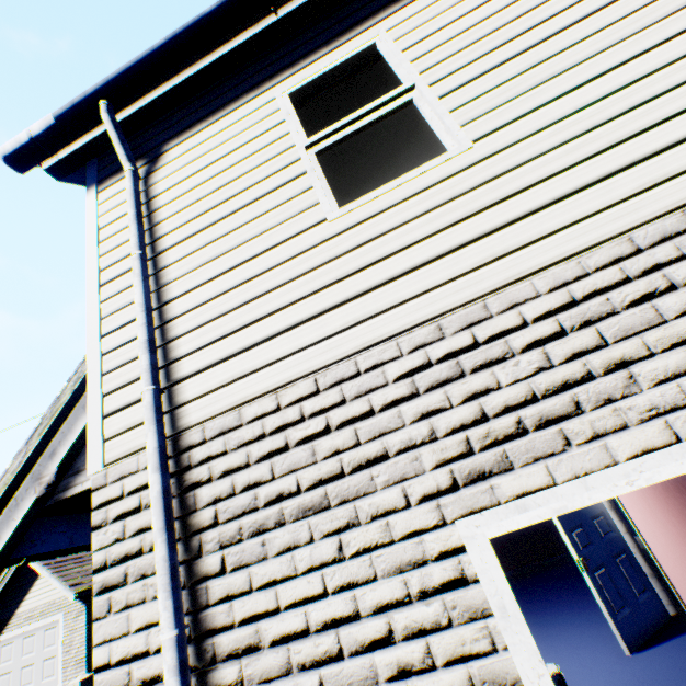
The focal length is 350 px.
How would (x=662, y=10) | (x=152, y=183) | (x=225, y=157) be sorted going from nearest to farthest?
(x=662, y=10) < (x=225, y=157) < (x=152, y=183)

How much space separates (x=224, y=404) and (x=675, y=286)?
7.96ft

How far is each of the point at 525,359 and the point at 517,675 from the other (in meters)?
1.27

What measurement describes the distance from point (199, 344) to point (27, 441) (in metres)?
1.57

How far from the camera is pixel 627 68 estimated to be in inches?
81.9

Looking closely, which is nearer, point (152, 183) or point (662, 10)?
point (662, 10)

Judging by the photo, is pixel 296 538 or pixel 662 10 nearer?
pixel 296 538

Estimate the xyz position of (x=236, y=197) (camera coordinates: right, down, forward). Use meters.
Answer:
(-0.85, -1.15, 2.77)

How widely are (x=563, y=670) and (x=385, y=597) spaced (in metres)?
5.51

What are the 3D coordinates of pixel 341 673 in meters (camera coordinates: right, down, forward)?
(-0.01, 1.44, 1.54)

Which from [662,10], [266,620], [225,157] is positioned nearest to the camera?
[266,620]

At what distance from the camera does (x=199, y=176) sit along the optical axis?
301 centimetres

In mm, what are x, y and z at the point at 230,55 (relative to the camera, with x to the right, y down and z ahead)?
(-1057, -2703, 3271)

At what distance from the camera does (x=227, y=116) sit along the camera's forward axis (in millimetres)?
3179

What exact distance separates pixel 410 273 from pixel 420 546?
1419 mm

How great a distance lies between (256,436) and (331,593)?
861mm

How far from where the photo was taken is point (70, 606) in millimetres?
13127

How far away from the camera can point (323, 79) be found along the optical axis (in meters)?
2.99

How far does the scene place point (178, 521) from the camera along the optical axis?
2.01 meters

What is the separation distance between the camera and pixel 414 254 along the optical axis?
2.11 meters

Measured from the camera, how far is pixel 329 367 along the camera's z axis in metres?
2.04

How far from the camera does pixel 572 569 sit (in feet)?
27.4

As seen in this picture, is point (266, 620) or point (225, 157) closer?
point (266, 620)
